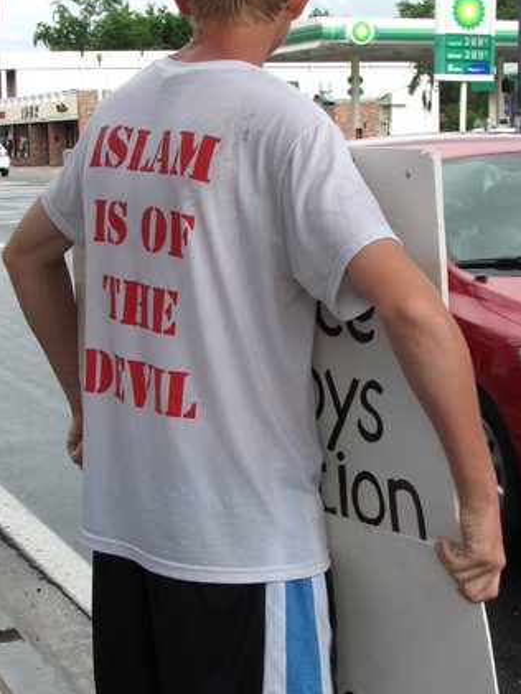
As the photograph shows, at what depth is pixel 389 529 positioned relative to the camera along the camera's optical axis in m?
2.23

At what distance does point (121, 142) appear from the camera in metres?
2.27

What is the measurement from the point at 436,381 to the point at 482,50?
3516cm

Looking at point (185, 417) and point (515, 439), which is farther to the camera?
point (515, 439)

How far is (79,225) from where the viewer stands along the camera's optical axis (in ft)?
8.13

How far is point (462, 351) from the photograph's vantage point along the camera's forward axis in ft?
6.66

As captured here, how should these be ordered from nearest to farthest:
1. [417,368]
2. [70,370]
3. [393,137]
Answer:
[417,368], [70,370], [393,137]

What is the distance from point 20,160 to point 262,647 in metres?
79.1

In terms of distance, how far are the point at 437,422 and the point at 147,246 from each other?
1.77ft

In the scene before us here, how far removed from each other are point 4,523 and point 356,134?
36.5m

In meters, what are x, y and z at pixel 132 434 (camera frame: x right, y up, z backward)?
(-0.21, -0.14, -2.25)

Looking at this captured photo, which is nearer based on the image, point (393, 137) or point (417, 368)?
point (417, 368)

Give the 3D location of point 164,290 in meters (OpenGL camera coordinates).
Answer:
(-0.15, 0.09, -2.19)

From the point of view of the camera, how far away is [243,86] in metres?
2.13

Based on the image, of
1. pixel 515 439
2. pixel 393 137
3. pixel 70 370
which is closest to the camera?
pixel 70 370

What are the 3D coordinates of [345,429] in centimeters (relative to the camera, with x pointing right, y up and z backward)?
(14, -13, -227)

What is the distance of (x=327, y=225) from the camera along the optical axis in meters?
2.02

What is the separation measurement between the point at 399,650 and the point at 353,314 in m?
0.57

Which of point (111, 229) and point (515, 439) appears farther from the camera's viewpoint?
point (515, 439)

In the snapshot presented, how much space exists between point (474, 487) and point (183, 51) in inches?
33.4

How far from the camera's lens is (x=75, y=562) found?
18.8 feet

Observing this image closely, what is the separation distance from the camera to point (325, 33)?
42.2 meters

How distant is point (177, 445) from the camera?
2.17 m
